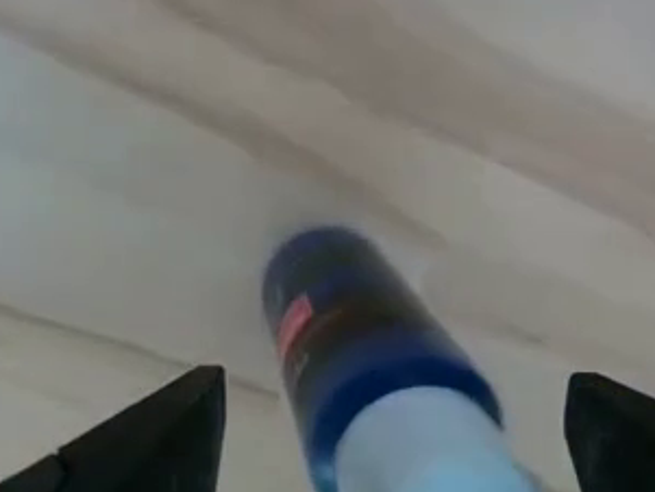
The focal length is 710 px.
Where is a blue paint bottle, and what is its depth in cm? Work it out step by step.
Position in the image: (388, 416)
Endpoints: (307, 464), (485, 382)
Apparent size = √((485 − 307)² + (464 − 382)²) = 196 px
Real size ≈ 3.1 cm
Depth = focal length × real size / apparent size = 710 × 3.1 / 196 = 11.2 cm
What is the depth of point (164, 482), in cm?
7.9
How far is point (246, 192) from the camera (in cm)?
17.5
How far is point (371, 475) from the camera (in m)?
0.10
